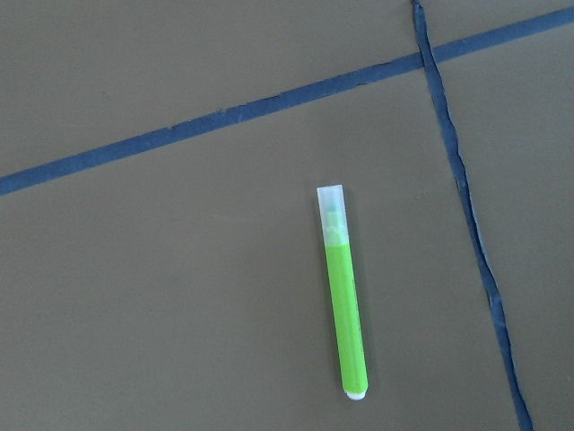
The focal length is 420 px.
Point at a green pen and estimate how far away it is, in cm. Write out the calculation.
Position in the image: (332, 202)
Opposite edges: (329, 186), (357, 399)
Apparent size = sqrt((357 - 329)^2 + (399 - 186)^2) = 215 px
Real size: about 14.1 cm
Depth = focal length * real size / apparent size = 420 * 14.1 / 215 = 27.5 cm
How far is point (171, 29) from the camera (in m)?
0.248
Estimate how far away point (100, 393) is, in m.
0.259
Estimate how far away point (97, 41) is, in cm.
24.4
